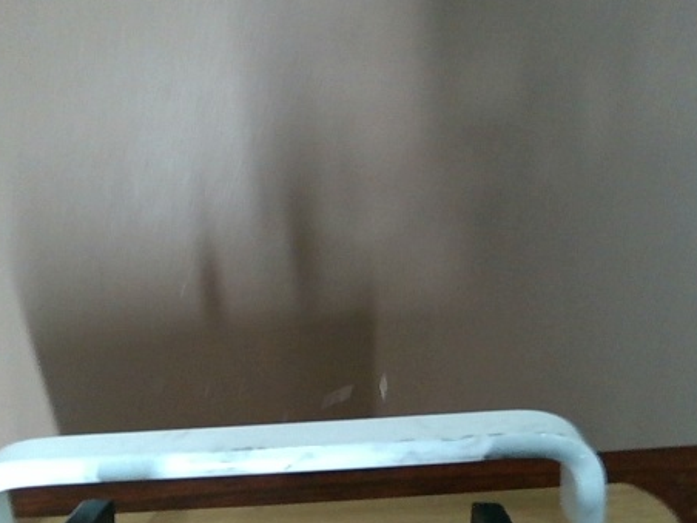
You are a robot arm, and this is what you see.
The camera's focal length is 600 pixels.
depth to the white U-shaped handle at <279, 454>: 0.140 metres
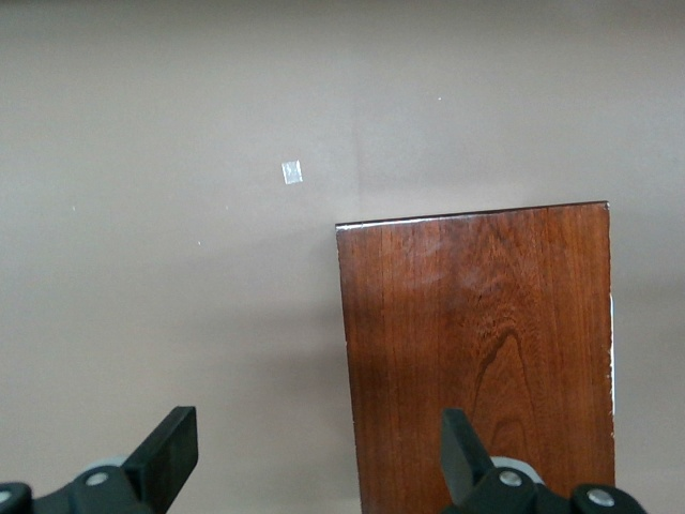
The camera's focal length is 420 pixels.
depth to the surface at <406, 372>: 0.395 metres
